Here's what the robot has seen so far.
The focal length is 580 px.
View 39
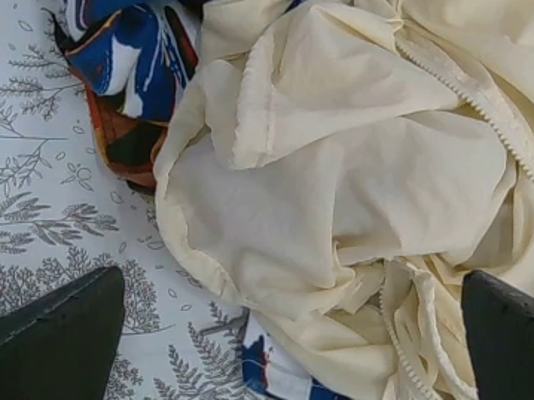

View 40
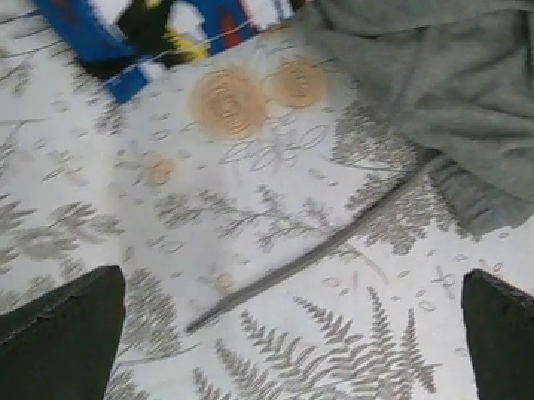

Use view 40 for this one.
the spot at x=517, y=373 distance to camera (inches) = 4.2
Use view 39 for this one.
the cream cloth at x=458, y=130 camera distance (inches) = 11.4
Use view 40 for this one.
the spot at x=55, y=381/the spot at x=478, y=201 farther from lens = spot at x=478, y=201
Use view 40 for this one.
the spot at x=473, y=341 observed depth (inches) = 5.4
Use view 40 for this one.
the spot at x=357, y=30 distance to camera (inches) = 11.2
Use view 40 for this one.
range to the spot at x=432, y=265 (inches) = 13.0
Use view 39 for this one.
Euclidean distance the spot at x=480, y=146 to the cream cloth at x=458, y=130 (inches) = 0.6
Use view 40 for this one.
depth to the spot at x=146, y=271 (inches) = 11.5
